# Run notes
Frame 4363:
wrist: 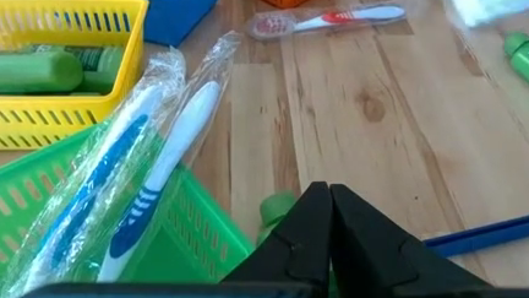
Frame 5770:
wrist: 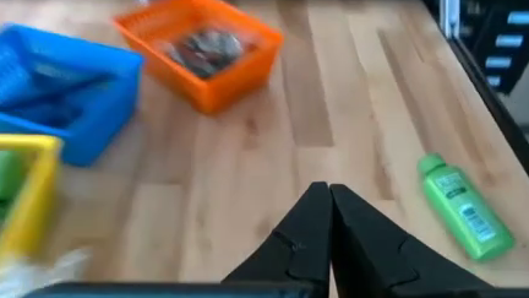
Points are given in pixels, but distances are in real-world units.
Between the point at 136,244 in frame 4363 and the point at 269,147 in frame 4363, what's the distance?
My estimate is 117mm.
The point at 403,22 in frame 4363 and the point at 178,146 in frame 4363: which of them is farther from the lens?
The point at 403,22 in frame 4363 sits farther back.
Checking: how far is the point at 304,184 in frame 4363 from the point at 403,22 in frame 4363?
About 219mm apart.
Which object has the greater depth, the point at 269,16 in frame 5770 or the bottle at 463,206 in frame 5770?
The more distant is the point at 269,16 in frame 5770.
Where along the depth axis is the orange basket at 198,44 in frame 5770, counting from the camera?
Looks like 423mm.
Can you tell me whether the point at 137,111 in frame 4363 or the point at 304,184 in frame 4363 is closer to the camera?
It's the point at 137,111 in frame 4363.
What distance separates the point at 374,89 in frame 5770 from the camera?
Maybe 430mm.
